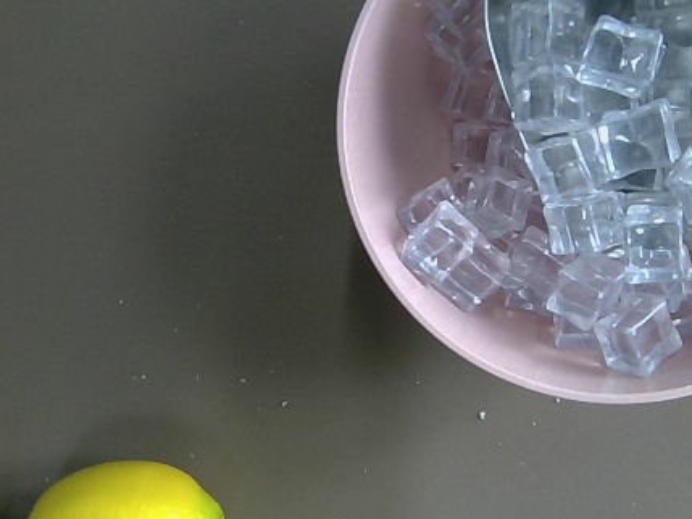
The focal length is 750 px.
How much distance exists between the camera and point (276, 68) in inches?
14.88

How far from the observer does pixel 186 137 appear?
1.266 ft

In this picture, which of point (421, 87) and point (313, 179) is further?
point (313, 179)

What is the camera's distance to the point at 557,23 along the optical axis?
0.887 feet

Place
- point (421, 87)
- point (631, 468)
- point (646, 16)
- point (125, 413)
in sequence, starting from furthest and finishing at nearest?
point (125, 413) → point (631, 468) → point (421, 87) → point (646, 16)

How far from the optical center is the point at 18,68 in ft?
1.309

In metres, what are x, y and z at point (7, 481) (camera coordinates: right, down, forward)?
(-0.174, 0.115, 0.403)

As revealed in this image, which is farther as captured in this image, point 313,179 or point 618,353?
point 313,179

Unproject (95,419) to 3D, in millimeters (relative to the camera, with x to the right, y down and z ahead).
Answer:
(-127, 82, 395)

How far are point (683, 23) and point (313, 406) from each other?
0.241 metres

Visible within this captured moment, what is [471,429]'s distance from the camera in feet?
1.198

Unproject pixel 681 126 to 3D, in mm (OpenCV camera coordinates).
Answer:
(122, -49, 262)

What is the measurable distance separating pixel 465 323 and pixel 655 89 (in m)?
0.114

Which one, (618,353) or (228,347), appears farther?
(228,347)

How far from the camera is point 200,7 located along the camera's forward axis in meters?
0.384

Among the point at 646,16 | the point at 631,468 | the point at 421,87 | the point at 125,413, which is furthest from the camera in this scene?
the point at 125,413

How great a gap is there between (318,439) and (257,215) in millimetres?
117

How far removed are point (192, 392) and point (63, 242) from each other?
10.2 centimetres

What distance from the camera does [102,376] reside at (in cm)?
39.4

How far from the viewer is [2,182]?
0.401 metres

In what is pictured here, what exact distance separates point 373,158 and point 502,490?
18.0 centimetres

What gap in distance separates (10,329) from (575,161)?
0.298 m

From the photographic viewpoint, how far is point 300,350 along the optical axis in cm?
37.8
